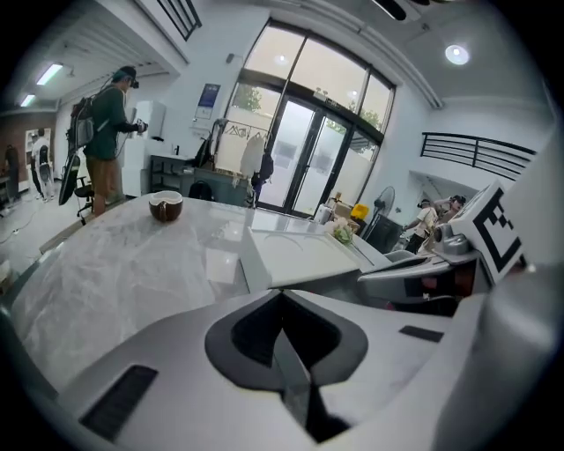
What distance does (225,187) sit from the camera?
1957mm

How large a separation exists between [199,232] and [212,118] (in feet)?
8.380

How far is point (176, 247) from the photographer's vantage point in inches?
9.91

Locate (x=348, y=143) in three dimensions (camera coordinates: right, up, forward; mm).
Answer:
(1514, 1840, 2518)

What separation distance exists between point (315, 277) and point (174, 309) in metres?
0.223

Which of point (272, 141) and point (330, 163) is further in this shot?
point (330, 163)

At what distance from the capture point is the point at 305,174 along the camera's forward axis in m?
2.764

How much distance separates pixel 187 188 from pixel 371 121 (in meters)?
4.185

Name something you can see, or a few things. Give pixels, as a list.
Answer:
- person (107, 133)

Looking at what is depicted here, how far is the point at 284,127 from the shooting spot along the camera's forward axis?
2.301m

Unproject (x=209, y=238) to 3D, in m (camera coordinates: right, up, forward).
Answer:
(-0.185, -0.033, 0.322)

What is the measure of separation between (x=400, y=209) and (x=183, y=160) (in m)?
4.739

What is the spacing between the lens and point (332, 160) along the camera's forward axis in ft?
8.895

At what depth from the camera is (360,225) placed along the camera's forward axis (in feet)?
9.561

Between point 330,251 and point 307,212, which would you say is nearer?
point 330,251

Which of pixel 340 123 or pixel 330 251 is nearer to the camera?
pixel 330 251

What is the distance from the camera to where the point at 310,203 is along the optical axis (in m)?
3.092

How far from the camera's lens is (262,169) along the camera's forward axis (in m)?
2.248
